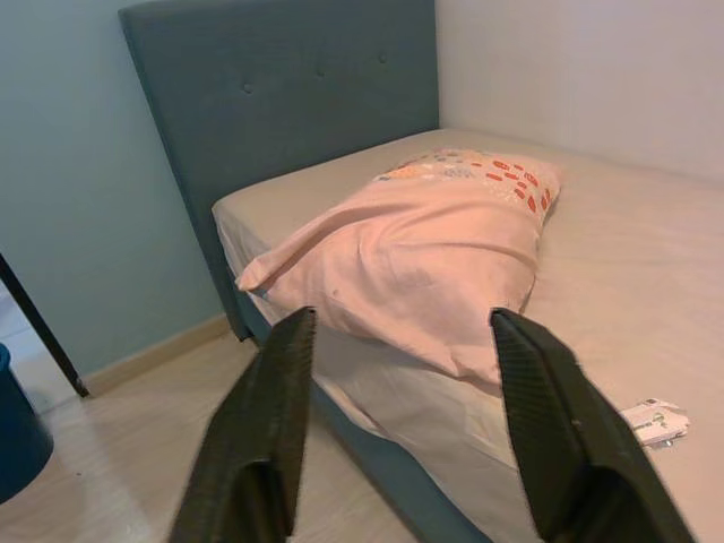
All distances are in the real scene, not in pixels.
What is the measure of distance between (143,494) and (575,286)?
0.935 meters

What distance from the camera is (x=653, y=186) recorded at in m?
0.961

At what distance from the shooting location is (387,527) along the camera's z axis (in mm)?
849

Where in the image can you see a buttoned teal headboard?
(307, 102)

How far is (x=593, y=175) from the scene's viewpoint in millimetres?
1034

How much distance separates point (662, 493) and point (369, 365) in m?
0.606

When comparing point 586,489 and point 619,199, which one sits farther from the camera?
point 619,199

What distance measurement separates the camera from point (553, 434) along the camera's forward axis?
0.078 meters

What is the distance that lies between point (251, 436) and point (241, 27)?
1.155 meters

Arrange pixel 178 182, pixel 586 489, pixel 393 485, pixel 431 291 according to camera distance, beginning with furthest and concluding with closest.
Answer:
1. pixel 178 182
2. pixel 393 485
3. pixel 431 291
4. pixel 586 489

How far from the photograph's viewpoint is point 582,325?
62.0cm

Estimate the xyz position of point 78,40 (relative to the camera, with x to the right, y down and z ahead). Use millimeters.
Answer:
(-594, -468, 943)

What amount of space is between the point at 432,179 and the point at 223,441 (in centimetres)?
70.4

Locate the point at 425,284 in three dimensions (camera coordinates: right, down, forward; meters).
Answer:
(0.074, 0.022, 0.567)

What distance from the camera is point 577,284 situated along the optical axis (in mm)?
703

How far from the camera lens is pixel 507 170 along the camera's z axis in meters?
0.809

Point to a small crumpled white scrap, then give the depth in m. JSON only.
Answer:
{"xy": [656, 422], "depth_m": 0.454}

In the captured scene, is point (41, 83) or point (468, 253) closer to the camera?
point (468, 253)

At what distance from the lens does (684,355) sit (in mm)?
553
